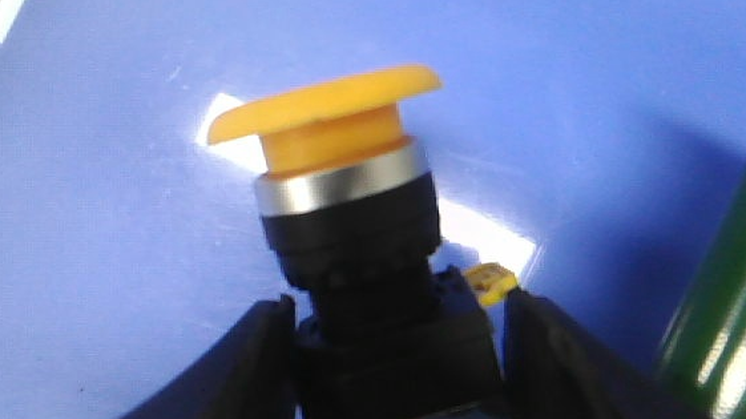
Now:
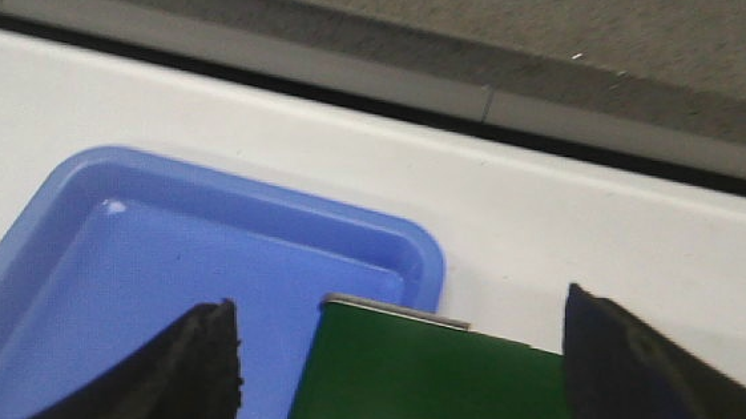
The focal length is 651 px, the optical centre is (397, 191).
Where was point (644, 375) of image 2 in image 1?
on the gripper
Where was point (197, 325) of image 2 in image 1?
on the gripper
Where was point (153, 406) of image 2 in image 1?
on the gripper
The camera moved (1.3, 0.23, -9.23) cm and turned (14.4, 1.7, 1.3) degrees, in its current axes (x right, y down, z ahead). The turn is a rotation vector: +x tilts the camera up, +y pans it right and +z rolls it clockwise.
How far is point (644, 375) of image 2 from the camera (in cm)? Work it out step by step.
In image 1: it moves with the camera, so can't triangulate
Depth by eye: about 8.5 cm
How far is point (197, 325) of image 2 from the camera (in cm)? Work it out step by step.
In image 1: it moves with the camera, so can't triangulate
Depth by eye: about 9.2 cm
